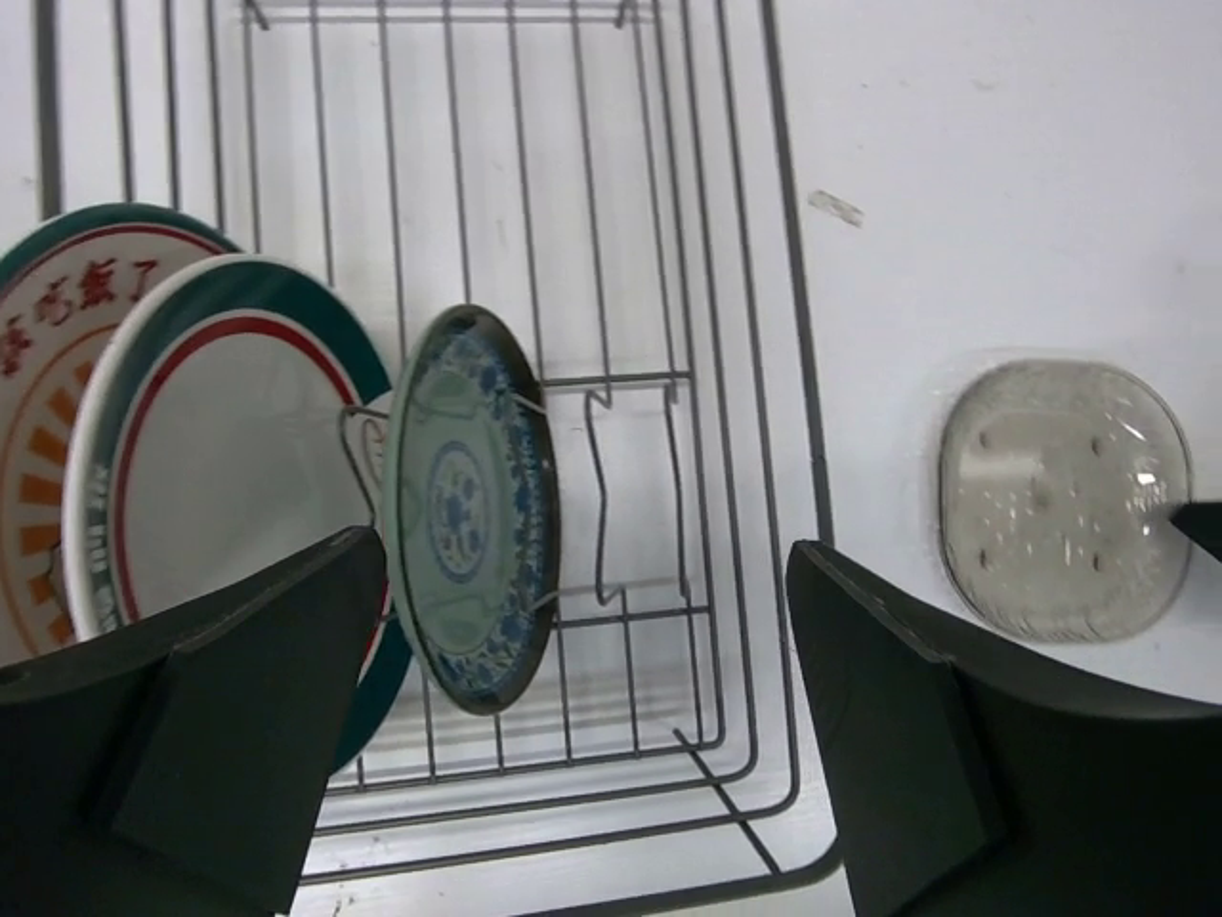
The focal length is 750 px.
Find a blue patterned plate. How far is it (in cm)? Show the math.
Location: (468, 505)
Edge pixels: (471, 306), (471, 713)
Size in pixels = 713 − 306 = 407 px
True size ≈ 14.5 cm
Depth = focal length × true size / size in pixels = 750 × 14.5 / 407 = 26.7 cm
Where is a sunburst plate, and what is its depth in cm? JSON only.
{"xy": [42, 449], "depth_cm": 19.4}
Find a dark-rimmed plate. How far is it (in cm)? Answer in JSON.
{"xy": [220, 480], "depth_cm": 23.6}
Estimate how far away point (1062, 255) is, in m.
0.41
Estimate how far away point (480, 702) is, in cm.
26.2
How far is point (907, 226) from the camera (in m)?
0.40
